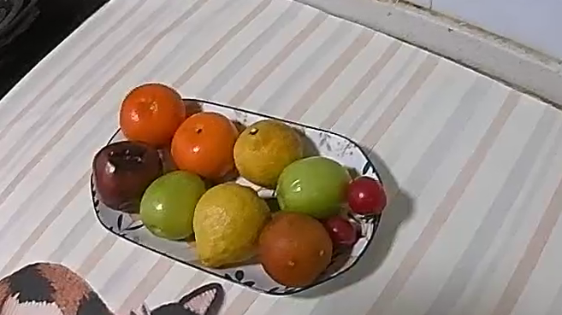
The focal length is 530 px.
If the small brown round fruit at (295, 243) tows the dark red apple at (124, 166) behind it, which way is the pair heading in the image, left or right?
Right.
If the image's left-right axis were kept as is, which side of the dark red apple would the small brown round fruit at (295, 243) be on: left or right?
Right.
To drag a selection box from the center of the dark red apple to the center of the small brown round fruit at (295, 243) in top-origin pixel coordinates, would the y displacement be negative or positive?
Positive.
